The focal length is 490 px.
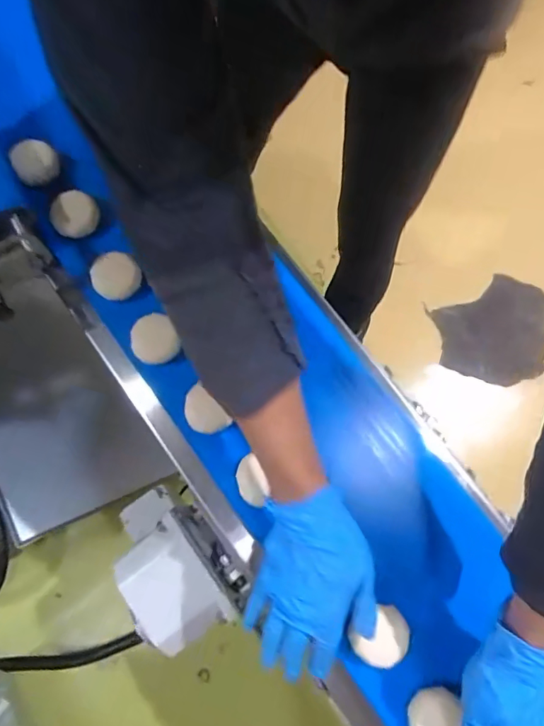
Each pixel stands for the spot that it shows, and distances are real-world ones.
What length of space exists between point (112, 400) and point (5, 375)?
21.5 centimetres

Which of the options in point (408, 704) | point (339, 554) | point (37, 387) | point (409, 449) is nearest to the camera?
point (339, 554)

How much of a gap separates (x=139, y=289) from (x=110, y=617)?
2.835ft

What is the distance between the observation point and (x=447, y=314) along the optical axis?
1249 mm

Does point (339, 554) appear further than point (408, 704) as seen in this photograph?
No

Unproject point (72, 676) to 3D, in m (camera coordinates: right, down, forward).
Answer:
(-0.444, 0.698, 1.093)

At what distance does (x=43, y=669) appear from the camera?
104.2 centimetres

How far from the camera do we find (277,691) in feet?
3.503

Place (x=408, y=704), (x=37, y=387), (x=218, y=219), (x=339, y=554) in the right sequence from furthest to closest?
1. (x=37, y=387)
2. (x=408, y=704)
3. (x=339, y=554)
4. (x=218, y=219)

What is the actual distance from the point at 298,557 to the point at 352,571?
4.4 centimetres

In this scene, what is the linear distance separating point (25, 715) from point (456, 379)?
1.289m

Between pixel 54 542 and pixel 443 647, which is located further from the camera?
pixel 54 542

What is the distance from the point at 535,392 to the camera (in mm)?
1207

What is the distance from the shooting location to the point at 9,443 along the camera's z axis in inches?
38.94

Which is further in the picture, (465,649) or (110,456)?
(110,456)

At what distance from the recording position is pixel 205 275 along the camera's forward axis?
1.049 feet

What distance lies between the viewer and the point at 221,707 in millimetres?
1056

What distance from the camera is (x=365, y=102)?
64.7 centimetres

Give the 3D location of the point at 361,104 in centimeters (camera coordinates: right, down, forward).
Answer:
(11.8, -33.7, 65.2)

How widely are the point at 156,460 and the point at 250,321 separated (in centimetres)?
83.8

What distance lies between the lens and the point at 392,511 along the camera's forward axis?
1.679ft

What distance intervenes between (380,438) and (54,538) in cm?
90.3

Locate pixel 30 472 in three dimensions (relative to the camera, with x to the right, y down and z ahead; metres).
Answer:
(-0.480, 0.219, 0.989)
